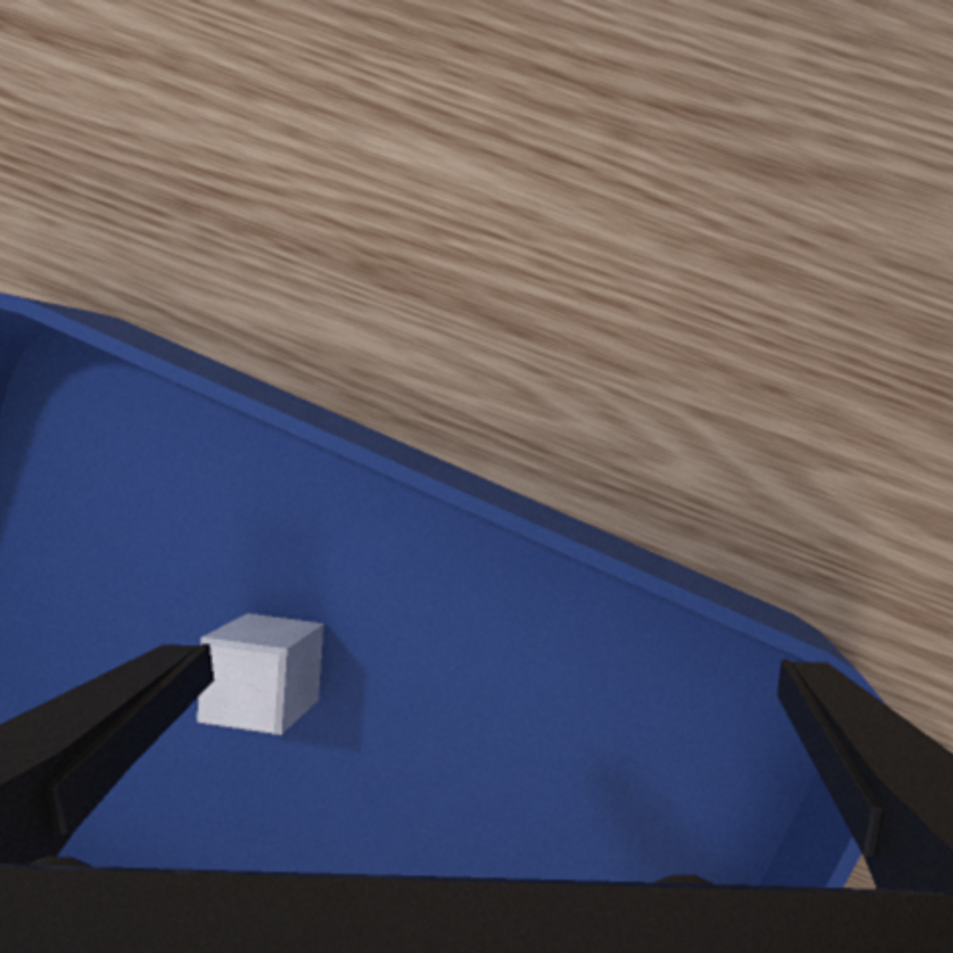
Query: Range to the tray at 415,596?
Result: 18.1 cm
Query: Tell me how far into the scene the spot at 292,602 sits, measured from the camera.
Result: 18.5 cm
Query: what in-plane offset gets the end effector aligned with the block in the wrist cam view
Result: Left 6.7 cm / down 3.6 cm
